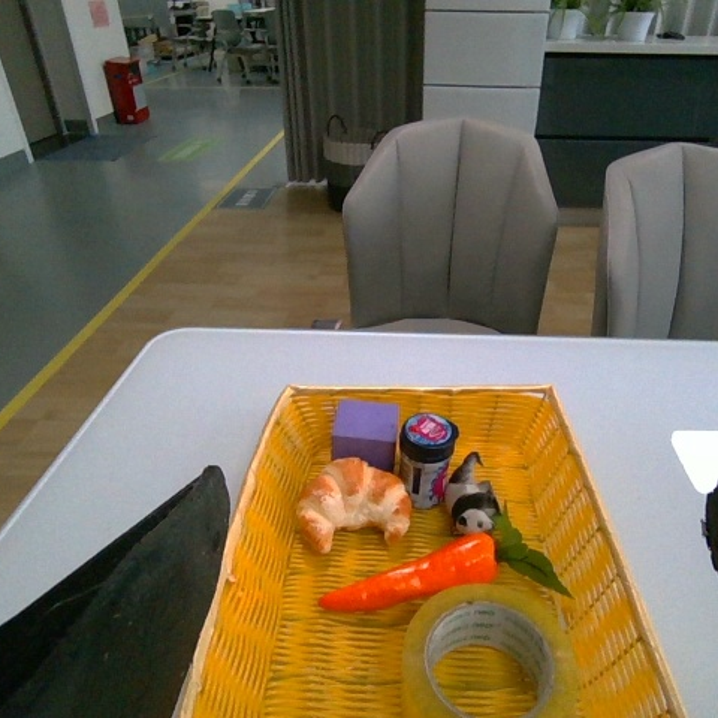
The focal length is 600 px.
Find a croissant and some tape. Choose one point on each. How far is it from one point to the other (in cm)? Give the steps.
Croissant: at (353, 494), depth ≈ 49.5 cm
Tape: at (506, 620), depth ≈ 40.3 cm
Difference across the image ≈ 13.0 cm
Depth difference = 49.5 - 40.3 = 9.2 cm
Straight-line distance = sqrt(difference across the image^2 + depth difference^2) = sqrt(13.0^2 + 9.2^2) = 15.9 cm
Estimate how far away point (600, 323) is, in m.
1.112
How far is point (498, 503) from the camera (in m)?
0.545
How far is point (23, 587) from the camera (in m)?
0.484
